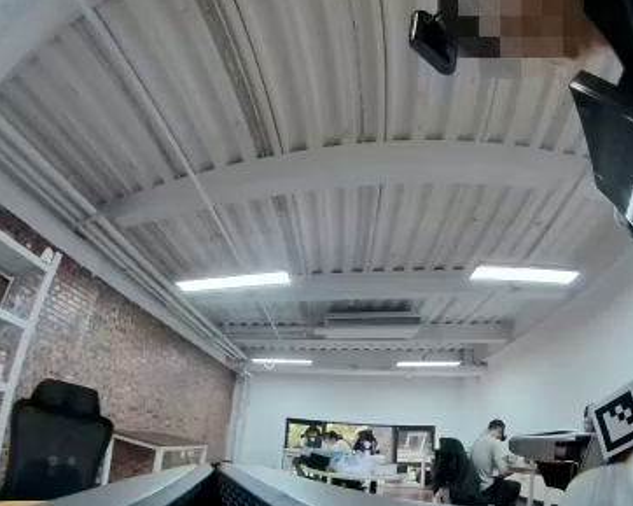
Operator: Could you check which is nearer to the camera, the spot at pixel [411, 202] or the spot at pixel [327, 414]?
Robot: the spot at pixel [411, 202]
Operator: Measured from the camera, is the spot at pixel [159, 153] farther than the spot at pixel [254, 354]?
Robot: no
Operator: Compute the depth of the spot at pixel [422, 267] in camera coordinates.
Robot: about 3.19 metres
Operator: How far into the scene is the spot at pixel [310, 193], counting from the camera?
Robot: about 2.31 metres
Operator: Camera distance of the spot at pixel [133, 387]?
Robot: about 2.16 metres
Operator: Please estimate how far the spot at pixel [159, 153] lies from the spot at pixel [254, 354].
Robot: about 4.11 metres
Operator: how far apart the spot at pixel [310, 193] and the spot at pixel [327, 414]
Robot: about 4.20 metres
